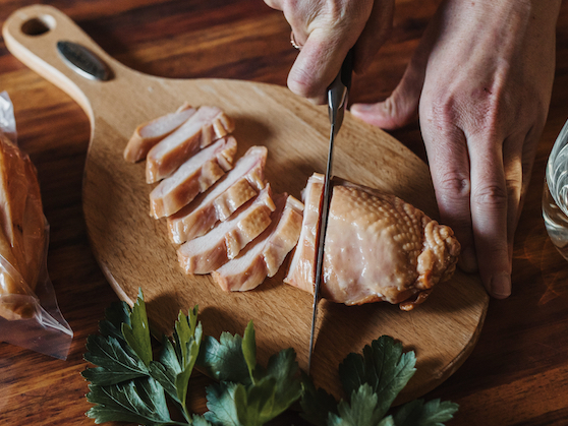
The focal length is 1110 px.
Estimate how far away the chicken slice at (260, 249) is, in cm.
62.9
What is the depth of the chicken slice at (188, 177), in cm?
66.9
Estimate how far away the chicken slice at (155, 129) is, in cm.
68.6
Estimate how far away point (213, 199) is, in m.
0.657
